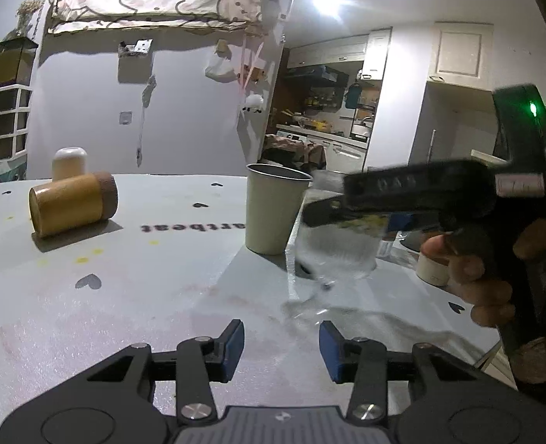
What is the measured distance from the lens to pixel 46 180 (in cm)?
52.1

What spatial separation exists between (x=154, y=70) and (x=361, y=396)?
132.3cm

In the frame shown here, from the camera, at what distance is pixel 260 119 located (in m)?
1.346

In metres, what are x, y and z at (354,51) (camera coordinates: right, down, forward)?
(0.727, -1.608, 2.292)

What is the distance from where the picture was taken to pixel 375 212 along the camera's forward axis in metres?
0.162

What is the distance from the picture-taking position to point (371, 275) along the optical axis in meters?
0.360

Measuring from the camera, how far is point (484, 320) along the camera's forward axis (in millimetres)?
138

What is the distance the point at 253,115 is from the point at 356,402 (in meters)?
1.384

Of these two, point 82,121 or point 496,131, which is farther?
point 496,131

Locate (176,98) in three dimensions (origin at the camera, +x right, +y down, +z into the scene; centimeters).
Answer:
(-41.8, -55.1, 114.2)

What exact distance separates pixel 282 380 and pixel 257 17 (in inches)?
53.94

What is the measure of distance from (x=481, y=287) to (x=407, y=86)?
81.89 inches

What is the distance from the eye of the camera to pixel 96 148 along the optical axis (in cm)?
105.9

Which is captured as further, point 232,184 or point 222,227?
point 232,184

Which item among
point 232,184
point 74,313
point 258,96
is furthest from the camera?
point 258,96

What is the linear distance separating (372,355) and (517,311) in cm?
12.1

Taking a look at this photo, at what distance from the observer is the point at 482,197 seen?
4.94 inches

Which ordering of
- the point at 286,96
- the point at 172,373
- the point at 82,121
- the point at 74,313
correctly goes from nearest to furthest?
the point at 172,373
the point at 74,313
the point at 82,121
the point at 286,96

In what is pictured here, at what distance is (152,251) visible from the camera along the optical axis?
0.320m

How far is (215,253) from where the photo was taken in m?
0.345

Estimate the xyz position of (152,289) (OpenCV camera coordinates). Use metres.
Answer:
(-0.114, 0.061, 0.252)

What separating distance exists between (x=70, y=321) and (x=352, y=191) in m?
0.232

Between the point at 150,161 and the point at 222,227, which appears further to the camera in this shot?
the point at 150,161
